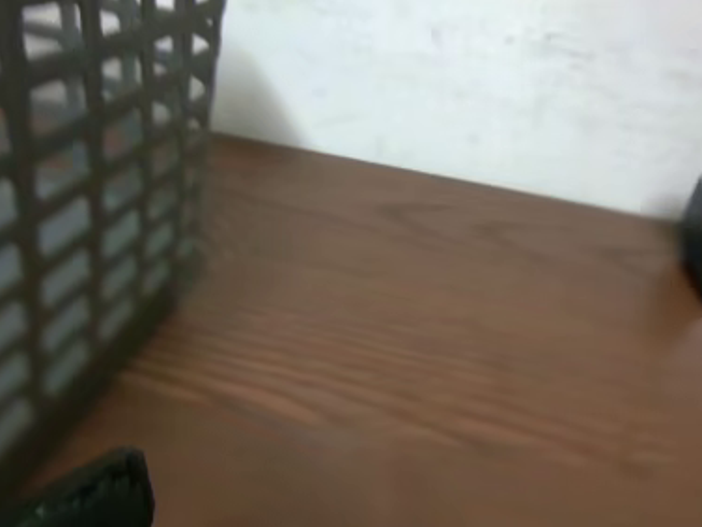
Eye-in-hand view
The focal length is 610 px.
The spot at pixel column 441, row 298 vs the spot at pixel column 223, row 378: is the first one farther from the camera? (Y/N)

Y

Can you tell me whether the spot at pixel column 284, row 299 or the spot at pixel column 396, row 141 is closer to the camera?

spot at pixel column 284, row 299

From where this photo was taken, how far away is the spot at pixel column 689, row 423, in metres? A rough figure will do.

0.34

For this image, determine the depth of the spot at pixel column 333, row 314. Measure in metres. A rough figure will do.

0.40

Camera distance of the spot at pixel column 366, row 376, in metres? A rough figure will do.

0.35

